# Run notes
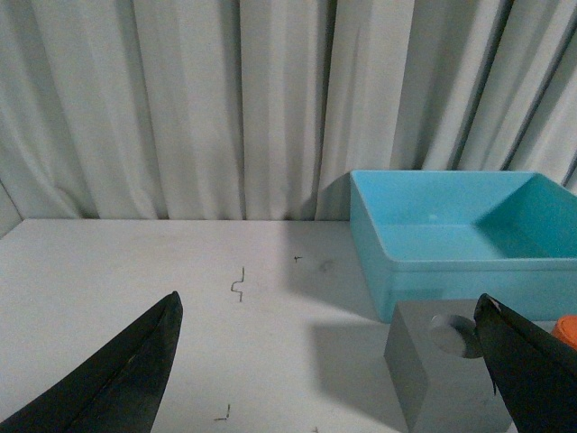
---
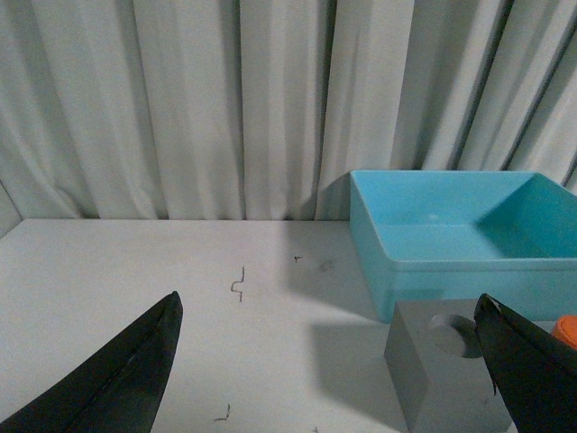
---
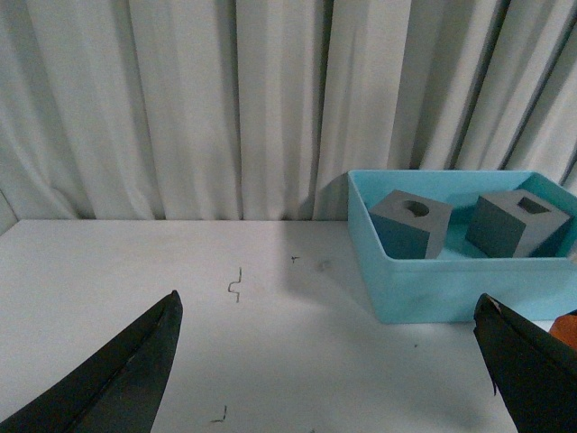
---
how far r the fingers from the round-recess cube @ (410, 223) Right now, the round-recess cube @ (410, 223) is 399 millimetres from the gripper tips.
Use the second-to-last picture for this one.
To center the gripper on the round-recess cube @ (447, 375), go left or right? With respect to the fingers, the round-recess cube @ (447, 375) is located on the right.
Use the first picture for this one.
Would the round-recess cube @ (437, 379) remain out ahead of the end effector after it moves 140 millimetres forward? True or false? false
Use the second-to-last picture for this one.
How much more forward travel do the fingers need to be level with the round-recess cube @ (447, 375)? Moving straight along its axis, the tool tip reaches the level of the round-recess cube @ (447, 375) after 107 millimetres.
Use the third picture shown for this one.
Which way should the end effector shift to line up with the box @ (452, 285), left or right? To center on the box @ (452, 285), the arm must translate right.
